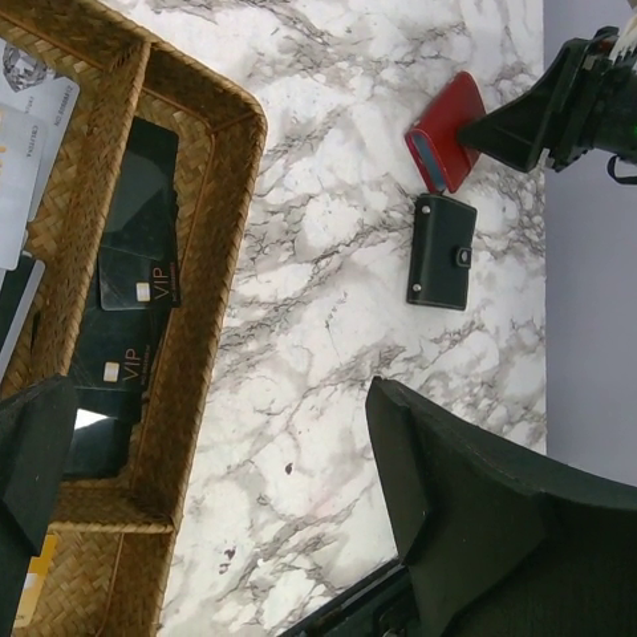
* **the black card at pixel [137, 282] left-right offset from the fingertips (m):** 0.058 to the left
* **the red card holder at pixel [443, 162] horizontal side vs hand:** right
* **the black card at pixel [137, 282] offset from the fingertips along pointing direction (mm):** 142
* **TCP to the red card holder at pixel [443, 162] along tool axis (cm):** 34.1
